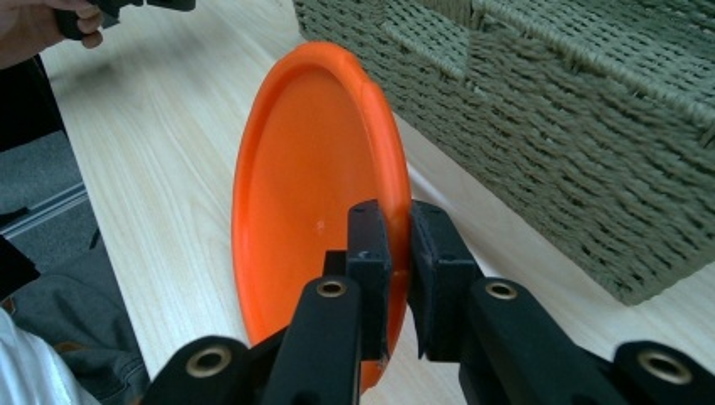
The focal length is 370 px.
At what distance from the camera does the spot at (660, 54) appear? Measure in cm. Approx. 31.4 centimeters
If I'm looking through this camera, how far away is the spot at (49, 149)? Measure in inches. Approx. 54.0 inches
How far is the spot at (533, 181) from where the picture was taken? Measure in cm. Approx. 22.0 centimeters
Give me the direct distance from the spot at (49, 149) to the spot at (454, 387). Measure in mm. Approx. 1712 millimeters
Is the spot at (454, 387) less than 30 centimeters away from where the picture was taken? Yes
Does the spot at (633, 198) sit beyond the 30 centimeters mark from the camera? No
